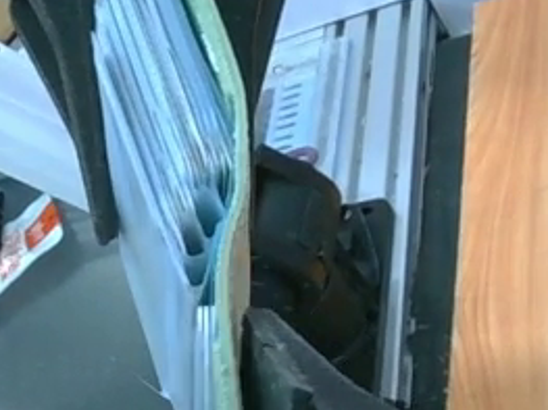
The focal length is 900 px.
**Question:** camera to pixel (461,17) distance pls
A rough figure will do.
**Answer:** 0.77 m

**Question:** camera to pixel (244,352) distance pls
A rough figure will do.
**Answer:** 0.13 m

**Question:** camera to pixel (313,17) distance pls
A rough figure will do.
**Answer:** 0.80 m

